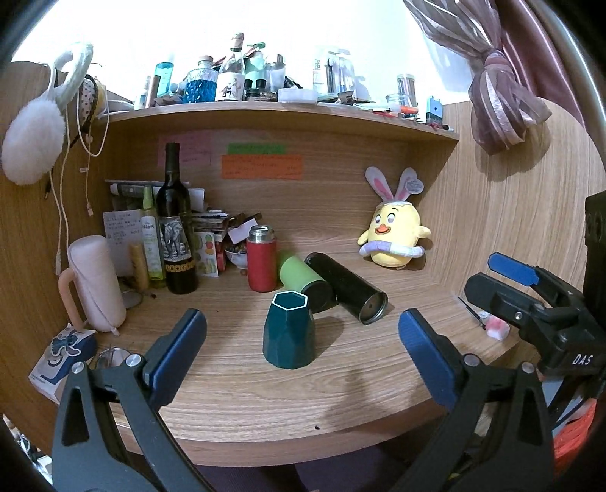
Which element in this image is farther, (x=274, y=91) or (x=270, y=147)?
(x=270, y=147)

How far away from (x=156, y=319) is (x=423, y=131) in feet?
2.086

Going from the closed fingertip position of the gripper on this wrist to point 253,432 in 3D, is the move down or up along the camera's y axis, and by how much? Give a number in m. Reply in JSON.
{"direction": "down", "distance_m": 0.162}

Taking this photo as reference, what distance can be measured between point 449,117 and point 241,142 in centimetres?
52.9

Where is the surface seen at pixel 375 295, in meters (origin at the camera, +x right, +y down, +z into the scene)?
(0.117, 0.080, 0.357)

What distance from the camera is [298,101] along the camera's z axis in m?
0.324

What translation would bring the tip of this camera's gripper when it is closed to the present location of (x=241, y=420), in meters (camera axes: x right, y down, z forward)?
(-0.067, 0.156, 0.063)

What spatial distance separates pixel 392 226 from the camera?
0.552 meters

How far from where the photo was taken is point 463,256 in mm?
439

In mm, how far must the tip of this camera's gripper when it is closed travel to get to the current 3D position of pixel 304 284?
260

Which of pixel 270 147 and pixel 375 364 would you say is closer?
pixel 375 364

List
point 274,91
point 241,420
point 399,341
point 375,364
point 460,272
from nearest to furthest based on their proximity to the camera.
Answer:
point 241,420 → point 375,364 → point 399,341 → point 274,91 → point 460,272

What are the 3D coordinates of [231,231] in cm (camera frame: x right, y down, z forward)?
(-16.9, -3.2, 52.8)

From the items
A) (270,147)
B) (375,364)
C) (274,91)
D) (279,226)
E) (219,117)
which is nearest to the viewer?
(375,364)

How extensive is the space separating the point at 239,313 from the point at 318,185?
0.394m

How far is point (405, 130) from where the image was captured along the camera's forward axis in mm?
414

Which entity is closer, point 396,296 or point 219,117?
point 219,117

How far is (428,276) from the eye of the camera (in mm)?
554

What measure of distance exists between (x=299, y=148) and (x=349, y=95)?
0.253 m

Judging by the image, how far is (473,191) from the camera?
1.305 feet

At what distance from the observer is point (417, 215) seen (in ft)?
1.809

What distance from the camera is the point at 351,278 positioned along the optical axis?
40.9 centimetres

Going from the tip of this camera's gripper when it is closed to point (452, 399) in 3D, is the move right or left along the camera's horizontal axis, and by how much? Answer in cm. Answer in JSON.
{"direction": "right", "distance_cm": 5.1}

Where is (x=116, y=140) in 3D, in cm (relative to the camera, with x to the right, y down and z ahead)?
(-43.0, -24.2, 36.5)

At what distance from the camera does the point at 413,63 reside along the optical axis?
1.773 feet

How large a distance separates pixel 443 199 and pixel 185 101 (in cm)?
61.4

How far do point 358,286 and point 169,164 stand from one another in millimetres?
406
